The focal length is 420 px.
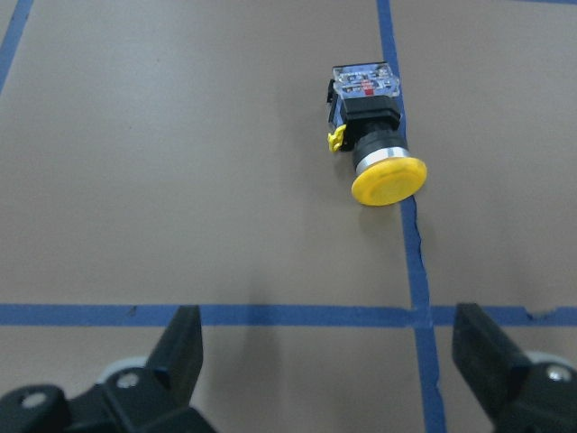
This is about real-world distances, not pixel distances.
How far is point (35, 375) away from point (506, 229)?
0.786 feet

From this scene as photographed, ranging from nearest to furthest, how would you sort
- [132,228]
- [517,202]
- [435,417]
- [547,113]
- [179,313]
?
[179,313] < [435,417] < [132,228] < [517,202] < [547,113]

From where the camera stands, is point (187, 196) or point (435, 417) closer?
point (435, 417)

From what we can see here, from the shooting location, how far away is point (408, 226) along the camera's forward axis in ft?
0.739

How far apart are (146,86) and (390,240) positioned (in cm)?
16.8

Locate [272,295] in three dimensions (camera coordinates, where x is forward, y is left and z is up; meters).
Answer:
(0.204, 0.011, -0.039)

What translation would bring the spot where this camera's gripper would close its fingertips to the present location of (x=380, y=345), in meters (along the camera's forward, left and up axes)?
(0.038, -0.028, -0.023)

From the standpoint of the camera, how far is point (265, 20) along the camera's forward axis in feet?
0.926

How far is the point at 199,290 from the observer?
0.663 ft

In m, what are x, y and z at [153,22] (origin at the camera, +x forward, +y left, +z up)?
(0.273, 0.092, 0.125)

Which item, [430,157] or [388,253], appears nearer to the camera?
[388,253]

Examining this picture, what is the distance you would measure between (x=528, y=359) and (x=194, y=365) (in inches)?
3.87

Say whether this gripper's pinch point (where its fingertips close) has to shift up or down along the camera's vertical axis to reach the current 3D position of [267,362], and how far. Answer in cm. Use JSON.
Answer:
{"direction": "down", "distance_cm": 2.8}

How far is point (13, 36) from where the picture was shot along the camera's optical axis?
259 millimetres

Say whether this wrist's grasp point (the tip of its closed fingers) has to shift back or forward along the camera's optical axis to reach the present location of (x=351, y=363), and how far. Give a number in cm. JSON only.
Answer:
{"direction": "forward", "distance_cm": 3.4}

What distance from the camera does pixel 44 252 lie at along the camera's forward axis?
0.668 ft

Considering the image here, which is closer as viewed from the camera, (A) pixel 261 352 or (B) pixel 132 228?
(A) pixel 261 352

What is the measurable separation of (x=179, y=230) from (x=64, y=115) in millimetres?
99

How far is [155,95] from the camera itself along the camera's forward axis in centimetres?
24.9

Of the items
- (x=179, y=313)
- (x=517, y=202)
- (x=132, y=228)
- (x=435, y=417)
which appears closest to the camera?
(x=179, y=313)

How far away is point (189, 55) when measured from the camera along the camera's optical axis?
0.865ft

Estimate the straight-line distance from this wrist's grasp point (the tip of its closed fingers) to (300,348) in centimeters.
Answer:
4.3

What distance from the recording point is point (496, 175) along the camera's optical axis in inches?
9.59

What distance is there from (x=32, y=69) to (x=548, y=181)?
0.311 meters

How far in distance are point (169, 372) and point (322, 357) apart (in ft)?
0.315

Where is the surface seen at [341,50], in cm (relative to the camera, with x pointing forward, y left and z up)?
(27.6, -3.0, 10.7)

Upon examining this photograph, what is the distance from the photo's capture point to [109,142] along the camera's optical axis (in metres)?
0.233
